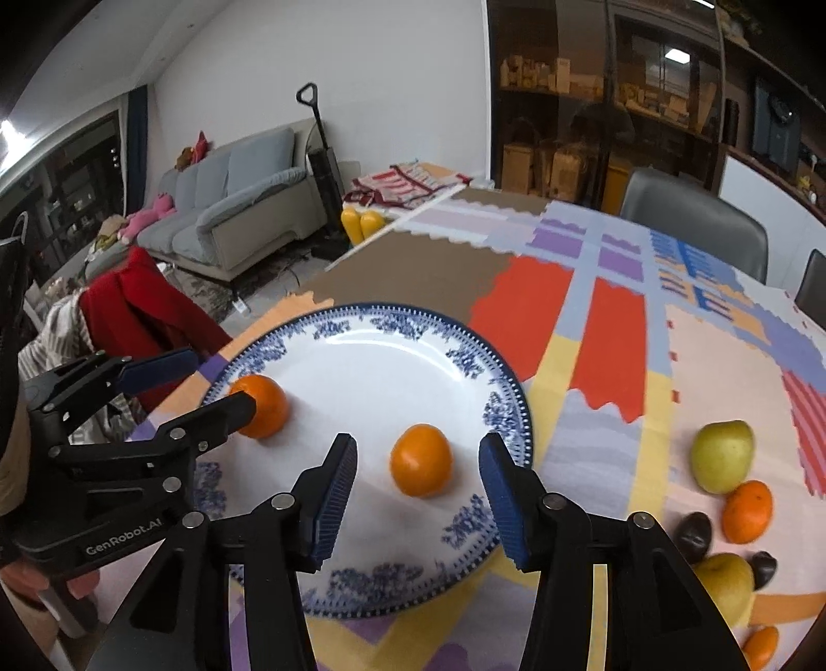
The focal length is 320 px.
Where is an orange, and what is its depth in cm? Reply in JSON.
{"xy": [419, 457], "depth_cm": 14.0}
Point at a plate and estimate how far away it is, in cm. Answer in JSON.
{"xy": [371, 371], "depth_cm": 21.9}
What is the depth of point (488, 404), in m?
0.19
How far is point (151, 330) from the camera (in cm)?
33.2
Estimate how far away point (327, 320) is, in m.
0.25
